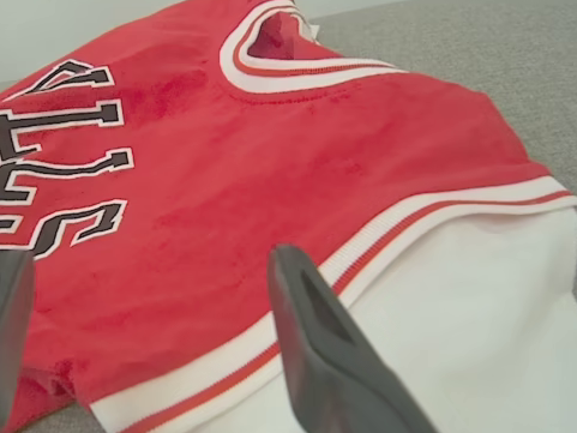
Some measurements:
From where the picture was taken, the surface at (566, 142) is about 24.6 centimetres away.
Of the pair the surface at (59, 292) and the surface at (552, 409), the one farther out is the surface at (59, 292).
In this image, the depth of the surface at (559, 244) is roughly 18.9 centimetres.
